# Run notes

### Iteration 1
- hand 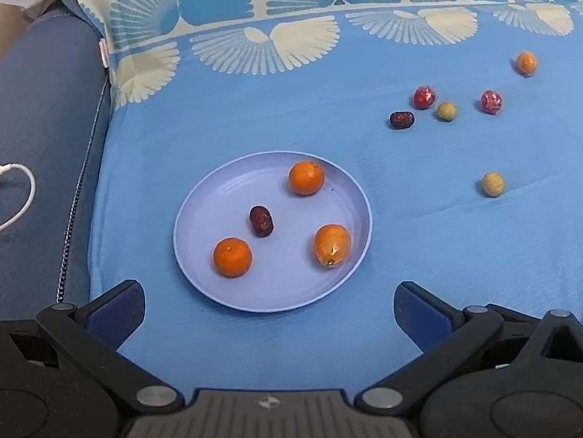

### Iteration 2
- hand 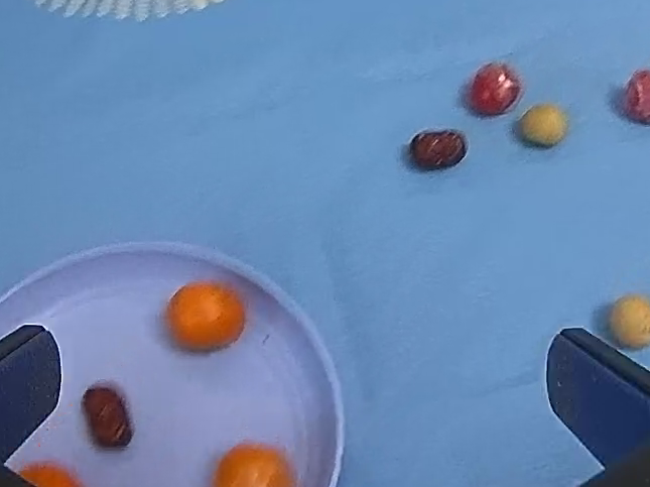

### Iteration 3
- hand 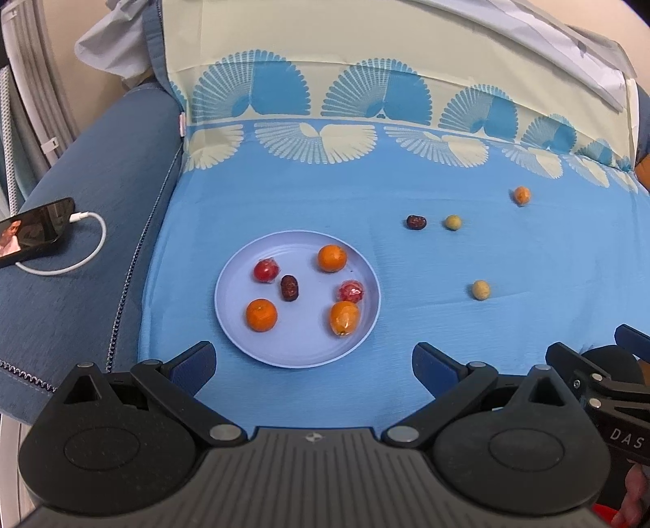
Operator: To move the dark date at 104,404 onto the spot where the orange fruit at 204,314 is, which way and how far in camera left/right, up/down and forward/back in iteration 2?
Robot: 0.046 m right, then 0.041 m up, then 0.018 m forward.
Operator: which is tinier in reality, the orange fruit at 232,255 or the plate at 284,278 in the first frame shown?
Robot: The orange fruit.
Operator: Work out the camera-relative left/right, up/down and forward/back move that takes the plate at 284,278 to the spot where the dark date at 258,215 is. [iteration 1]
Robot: 0.025 m left, then 0.058 m up, then 0.033 m forward.
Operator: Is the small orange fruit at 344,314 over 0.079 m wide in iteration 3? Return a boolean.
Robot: False
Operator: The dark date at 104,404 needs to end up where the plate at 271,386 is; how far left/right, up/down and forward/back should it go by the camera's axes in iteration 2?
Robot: 0.077 m right, then 0.006 m up, then 0.019 m forward.
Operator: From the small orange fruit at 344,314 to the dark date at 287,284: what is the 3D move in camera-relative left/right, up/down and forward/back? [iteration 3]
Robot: 0.065 m left, then 0.031 m up, then 0.036 m forward.
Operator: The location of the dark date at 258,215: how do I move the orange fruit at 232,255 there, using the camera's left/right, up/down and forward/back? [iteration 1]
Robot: 0.023 m right, then 0.035 m up, then 0.037 m forward.
